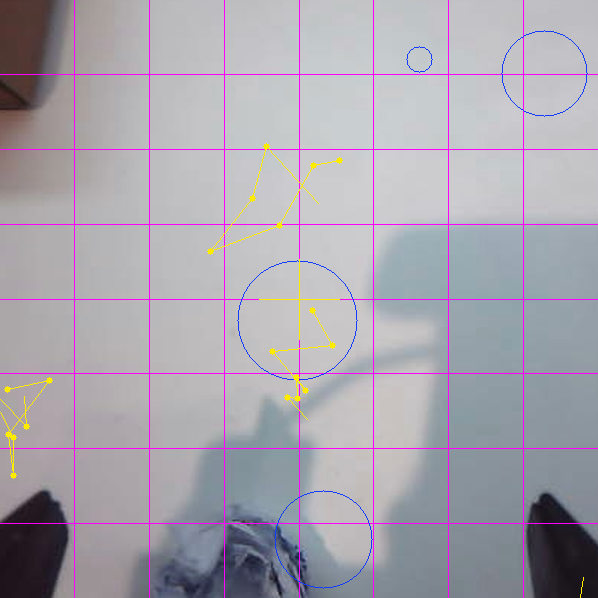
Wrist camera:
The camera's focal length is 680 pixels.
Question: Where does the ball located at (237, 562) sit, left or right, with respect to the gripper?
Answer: Left.

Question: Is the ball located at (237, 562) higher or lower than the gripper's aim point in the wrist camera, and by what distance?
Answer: 61 millimeters down.

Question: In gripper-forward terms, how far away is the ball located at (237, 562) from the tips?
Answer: 34 millimeters.

